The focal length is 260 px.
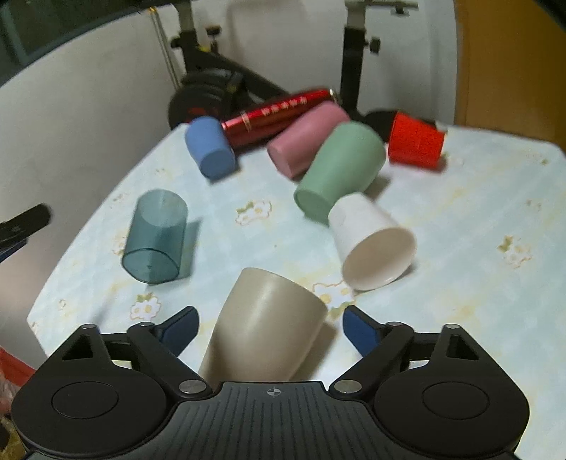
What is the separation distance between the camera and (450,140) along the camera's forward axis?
0.312m

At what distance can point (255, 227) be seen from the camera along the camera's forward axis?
0.294m

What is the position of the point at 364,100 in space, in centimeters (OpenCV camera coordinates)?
(36.5, -58.3, 89.9)

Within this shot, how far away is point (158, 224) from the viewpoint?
0.843 feet

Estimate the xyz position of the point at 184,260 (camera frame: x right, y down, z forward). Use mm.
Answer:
(-102, 17, 291)

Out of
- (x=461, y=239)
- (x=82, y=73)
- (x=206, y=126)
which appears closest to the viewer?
(x=461, y=239)

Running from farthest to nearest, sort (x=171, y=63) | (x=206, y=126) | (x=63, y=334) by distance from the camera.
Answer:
(x=171, y=63), (x=206, y=126), (x=63, y=334)

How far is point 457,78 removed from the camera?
0.329m

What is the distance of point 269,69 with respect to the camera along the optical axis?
36.89 inches

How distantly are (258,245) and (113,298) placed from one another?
0.640 feet

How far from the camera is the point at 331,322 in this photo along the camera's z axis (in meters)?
0.205

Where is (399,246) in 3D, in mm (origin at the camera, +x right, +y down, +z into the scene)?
(97, 0, 187)

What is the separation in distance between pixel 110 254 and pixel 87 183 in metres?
0.717

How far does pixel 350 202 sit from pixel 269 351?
137mm

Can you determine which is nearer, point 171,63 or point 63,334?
point 63,334

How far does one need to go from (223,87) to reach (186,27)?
0.922 ft

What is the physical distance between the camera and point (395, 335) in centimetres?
8.3

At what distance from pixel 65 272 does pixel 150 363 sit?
429 millimetres

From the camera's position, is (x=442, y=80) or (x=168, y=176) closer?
(x=168, y=176)

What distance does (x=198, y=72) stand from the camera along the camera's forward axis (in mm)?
770

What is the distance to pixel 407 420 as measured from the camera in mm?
41

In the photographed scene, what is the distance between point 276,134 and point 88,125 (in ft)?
2.786

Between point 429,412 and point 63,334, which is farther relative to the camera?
point 63,334
